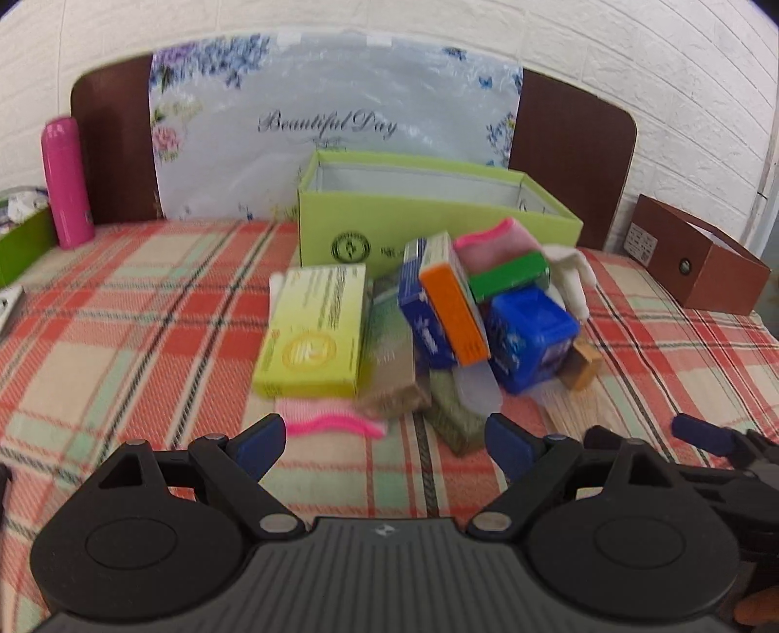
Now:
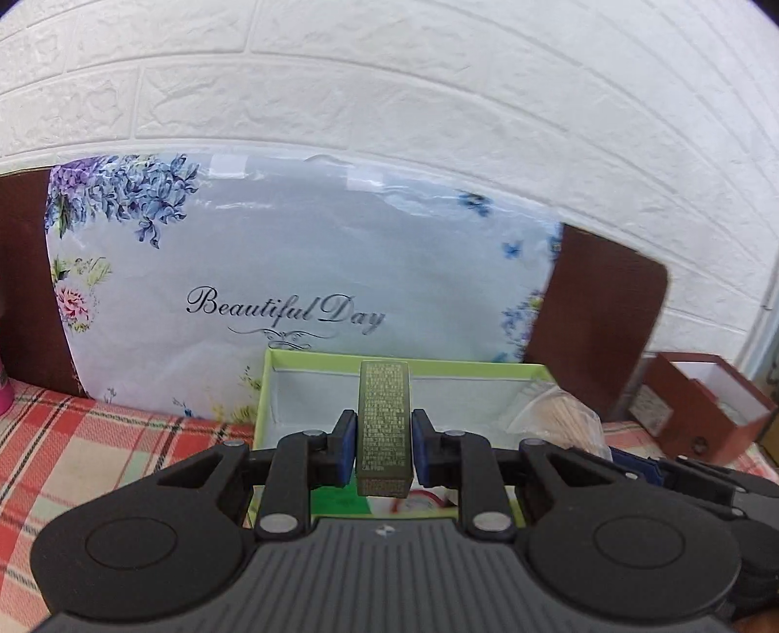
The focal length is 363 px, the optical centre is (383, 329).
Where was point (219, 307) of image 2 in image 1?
[282, 124]
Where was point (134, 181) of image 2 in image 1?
[223, 50]
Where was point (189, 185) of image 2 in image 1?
[264, 48]
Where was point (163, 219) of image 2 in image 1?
[245, 71]
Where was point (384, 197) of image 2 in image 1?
[393, 51]
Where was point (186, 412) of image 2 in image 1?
[248, 214]
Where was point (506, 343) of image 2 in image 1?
[493, 152]
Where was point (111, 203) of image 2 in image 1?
[205, 65]
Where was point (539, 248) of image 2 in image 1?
[507, 83]
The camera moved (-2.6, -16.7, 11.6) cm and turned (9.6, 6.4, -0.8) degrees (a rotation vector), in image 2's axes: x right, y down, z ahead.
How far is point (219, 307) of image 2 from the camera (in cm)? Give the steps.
Same point in image 1: (282, 124)
Lens distortion: too large to triangulate
Estimated depth ~ 28.3 cm
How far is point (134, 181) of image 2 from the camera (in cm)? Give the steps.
Same point in image 1: (223, 50)
Lens distortion: too large to triangulate
Estimated depth ~ 21.9 cm
